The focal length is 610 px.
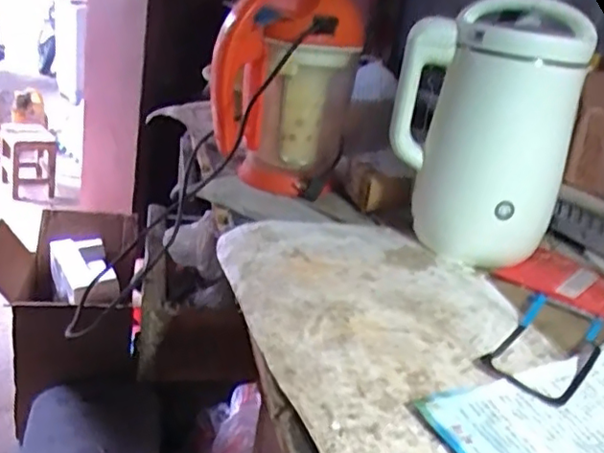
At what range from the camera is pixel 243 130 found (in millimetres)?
918

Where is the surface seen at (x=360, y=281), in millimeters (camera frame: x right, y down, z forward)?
(62, 59, 661)

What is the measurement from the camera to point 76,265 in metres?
1.376

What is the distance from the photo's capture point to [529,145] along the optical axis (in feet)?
2.218

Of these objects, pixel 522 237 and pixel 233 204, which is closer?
pixel 522 237

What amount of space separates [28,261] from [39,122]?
129.2 cm

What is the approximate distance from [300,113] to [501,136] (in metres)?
0.338

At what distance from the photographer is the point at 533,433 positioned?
0.478 metres

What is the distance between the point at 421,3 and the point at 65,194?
1946 millimetres

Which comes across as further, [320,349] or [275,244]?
[275,244]

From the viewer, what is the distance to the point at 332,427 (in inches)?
17.59

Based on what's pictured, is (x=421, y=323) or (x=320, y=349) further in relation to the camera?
(x=421, y=323)

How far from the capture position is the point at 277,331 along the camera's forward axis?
1.827 feet

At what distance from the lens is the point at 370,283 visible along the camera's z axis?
659 mm

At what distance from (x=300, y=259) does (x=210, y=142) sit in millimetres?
375

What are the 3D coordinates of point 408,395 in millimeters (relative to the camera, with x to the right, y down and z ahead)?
(86, 136, 498)

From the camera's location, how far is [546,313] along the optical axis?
0.636 m

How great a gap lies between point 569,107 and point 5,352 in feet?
4.903

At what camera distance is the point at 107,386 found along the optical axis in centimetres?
130.4

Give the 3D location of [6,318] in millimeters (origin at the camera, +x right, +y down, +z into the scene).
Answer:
(-838, 261, 1748)

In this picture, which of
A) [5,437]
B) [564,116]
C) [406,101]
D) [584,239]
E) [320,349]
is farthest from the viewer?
[5,437]

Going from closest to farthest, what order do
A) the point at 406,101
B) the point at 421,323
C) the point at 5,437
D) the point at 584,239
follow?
1. the point at 421,323
2. the point at 406,101
3. the point at 584,239
4. the point at 5,437

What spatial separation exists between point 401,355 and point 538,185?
295 millimetres
